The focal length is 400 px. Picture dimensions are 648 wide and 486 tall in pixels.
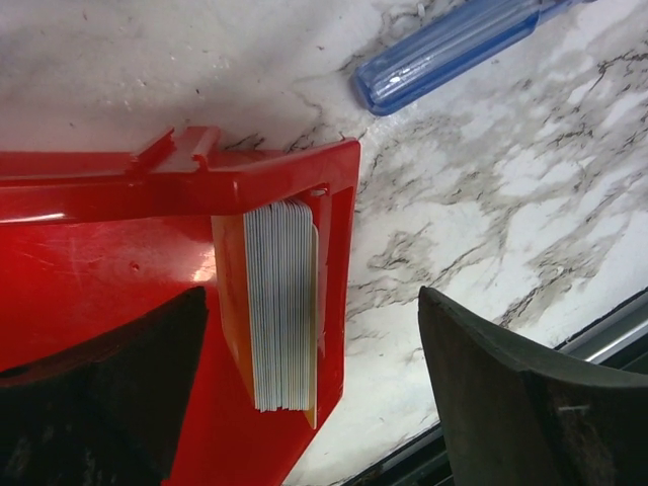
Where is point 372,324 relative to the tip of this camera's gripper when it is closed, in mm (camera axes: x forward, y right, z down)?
(63, 30, 22)

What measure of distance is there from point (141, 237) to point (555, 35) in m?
0.195

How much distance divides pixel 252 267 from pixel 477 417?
0.243ft

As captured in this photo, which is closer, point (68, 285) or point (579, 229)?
point (68, 285)

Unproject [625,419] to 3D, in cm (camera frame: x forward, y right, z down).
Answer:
(4.8, 3.6, 2.1)

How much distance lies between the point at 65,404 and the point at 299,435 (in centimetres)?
10.9

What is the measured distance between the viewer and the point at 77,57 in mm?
139

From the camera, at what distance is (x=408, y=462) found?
0.880ft

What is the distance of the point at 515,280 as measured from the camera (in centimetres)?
21.7

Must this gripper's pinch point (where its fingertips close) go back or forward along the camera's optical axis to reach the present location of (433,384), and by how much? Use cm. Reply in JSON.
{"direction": "back", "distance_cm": 1.9}

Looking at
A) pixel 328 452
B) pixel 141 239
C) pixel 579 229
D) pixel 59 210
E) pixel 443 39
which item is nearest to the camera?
pixel 59 210

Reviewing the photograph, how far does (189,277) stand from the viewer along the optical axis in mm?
181

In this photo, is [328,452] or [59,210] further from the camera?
[328,452]

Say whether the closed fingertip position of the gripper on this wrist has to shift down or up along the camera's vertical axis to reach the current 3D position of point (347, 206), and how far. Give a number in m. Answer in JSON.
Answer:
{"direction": "up", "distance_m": 0.034}

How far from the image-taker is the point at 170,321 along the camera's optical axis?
11.5 cm

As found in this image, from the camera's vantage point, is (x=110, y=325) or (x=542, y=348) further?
(x=110, y=325)

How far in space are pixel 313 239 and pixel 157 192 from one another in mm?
50

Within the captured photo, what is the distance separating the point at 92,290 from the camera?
0.575 ft

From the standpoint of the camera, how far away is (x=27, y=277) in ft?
0.551

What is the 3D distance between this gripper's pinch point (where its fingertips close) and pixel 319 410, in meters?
0.050

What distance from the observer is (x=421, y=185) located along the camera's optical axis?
18.3cm

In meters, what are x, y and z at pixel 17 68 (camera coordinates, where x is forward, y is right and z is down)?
(0.137, -0.108, -0.062)

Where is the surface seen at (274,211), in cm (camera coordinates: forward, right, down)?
(11.7, -1.5, -1.0)

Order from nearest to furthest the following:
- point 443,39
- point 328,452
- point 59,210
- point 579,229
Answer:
point 59,210 → point 443,39 → point 579,229 → point 328,452

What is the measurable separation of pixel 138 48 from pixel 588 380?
6.43 inches

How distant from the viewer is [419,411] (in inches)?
9.76

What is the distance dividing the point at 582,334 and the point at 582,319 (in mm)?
14
